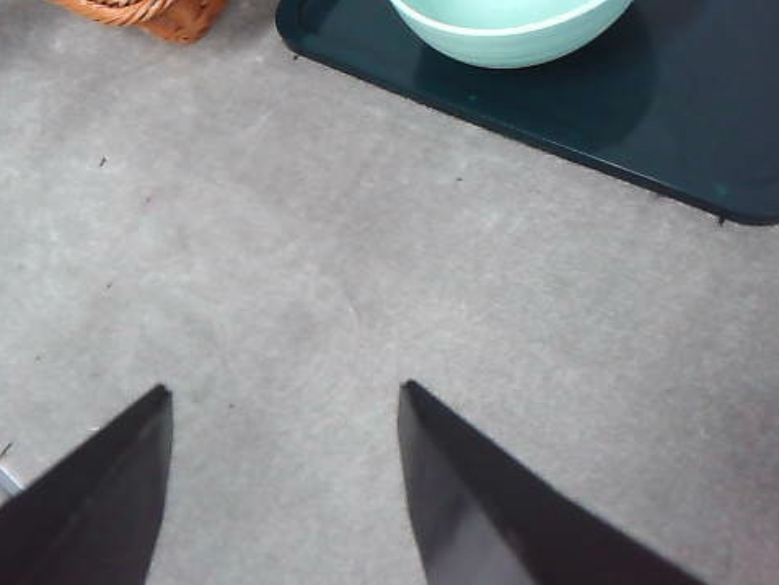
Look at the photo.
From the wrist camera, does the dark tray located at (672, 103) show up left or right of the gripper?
To line up with the dark tray located at (672, 103), the gripper must shift right.
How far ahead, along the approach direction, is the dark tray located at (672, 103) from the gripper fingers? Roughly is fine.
Projected onto the approach axis, the distance from the fingertips to the dark tray located at (672, 103) comes to 0.20 metres.
